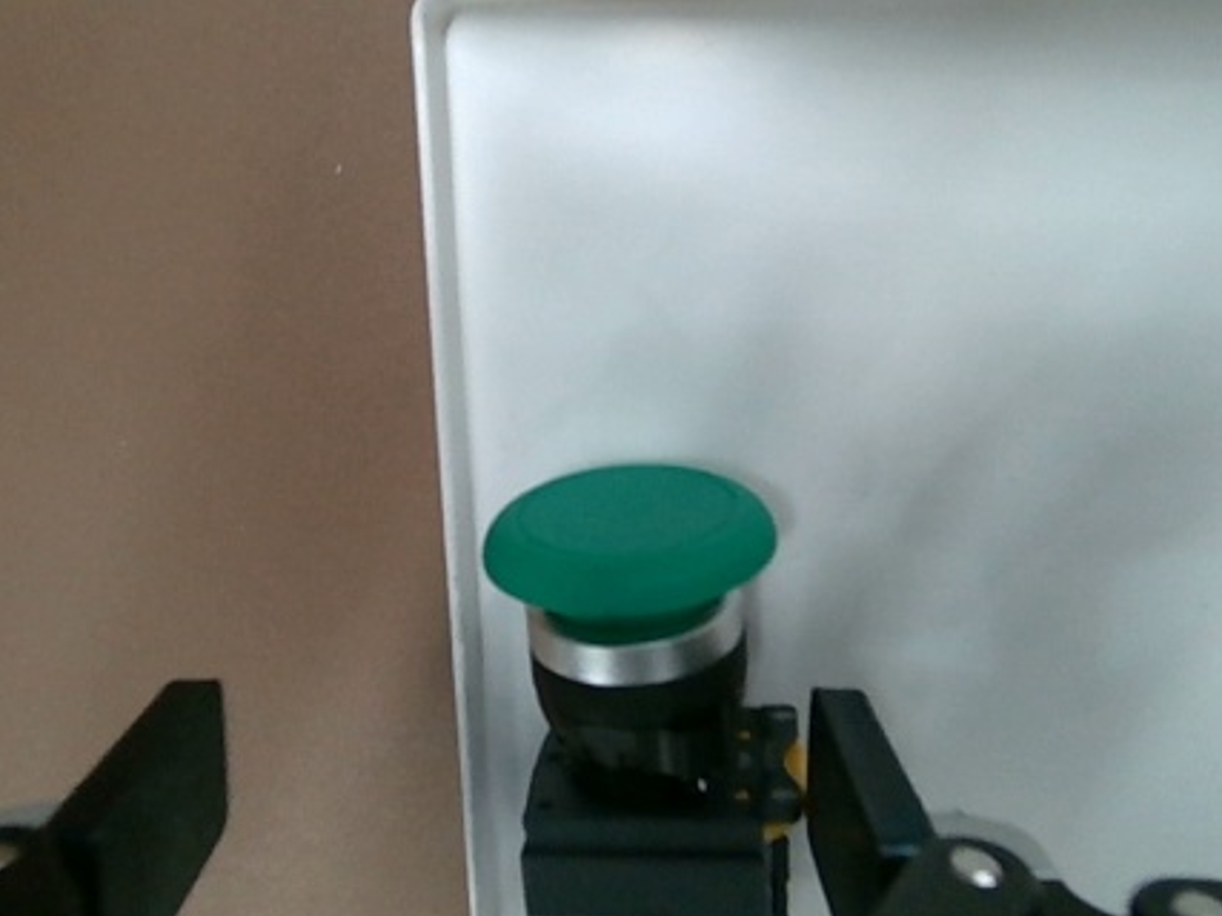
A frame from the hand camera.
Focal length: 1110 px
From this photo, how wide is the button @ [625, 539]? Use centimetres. 3.8 centimetres
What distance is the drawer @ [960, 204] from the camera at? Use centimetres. 15.2 centimetres
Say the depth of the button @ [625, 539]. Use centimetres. 14.3 centimetres
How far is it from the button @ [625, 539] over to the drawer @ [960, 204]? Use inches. 2.5 inches
